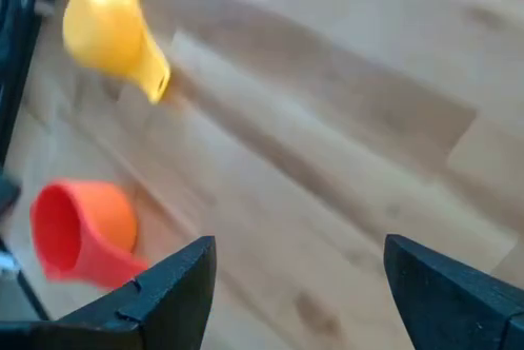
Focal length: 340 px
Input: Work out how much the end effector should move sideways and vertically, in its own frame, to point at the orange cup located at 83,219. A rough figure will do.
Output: 15 cm left / 6 cm down
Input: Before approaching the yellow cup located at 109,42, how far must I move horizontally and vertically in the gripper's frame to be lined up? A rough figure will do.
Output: 15 cm left / 7 cm up
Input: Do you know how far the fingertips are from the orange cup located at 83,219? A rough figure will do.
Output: approx. 22 cm
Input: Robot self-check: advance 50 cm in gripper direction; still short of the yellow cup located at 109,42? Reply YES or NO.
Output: NO
